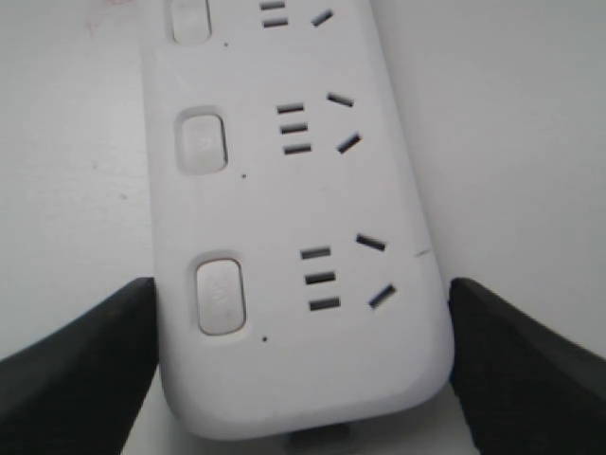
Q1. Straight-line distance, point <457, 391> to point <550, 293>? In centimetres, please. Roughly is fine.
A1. Around 5 centimetres, point to point.

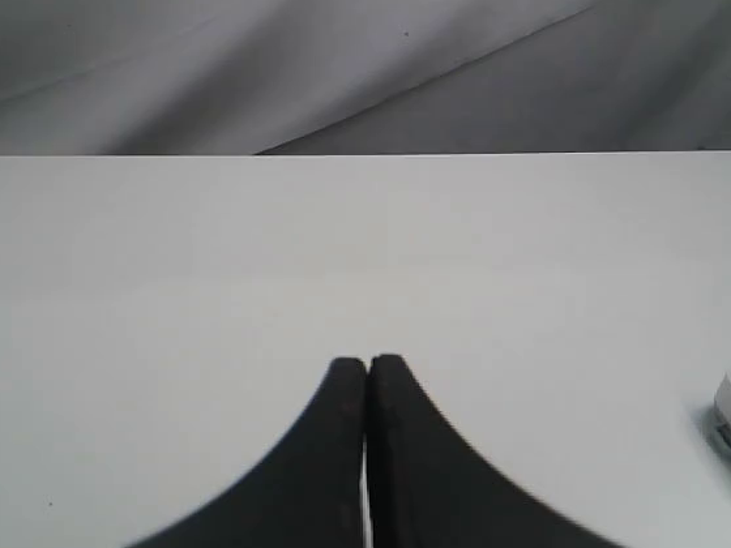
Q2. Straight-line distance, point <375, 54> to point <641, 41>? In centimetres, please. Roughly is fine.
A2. Around 39 centimetres, point to point.

